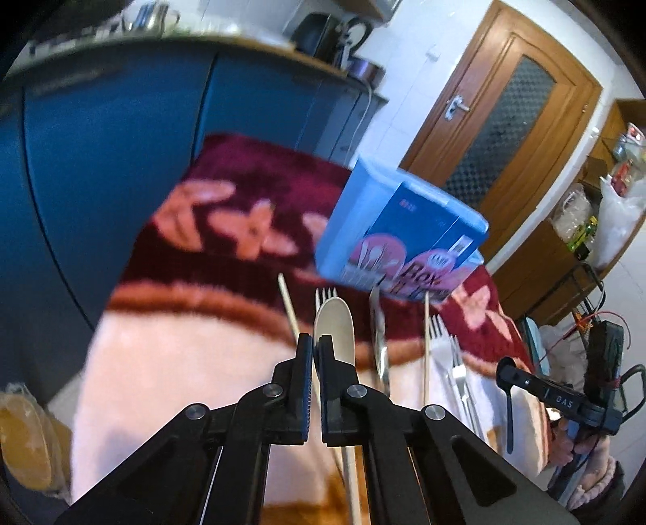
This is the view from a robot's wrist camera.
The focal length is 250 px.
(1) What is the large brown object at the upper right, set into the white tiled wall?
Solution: It is a wooden door with a patterned glass panel.
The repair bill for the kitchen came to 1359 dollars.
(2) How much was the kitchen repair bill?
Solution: The kitchen repair bill was 1359 dollars.
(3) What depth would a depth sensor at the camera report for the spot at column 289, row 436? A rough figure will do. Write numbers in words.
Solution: Six centimetres
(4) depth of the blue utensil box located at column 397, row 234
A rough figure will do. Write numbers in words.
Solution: Twenty-one centimetres
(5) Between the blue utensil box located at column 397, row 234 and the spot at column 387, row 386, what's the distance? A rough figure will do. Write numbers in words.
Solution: Thirteen centimetres
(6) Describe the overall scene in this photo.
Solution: A kitchen is seen from a gripper camera, with black jaws reaching over a surface covered by a soft floral blanket. Cutlery and a blue container lie on the blanket, while blue cabinets, a wooden door and cluttered shelves are in the background. Part of a hand and another dark device are visible at the right.
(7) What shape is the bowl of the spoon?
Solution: Oval
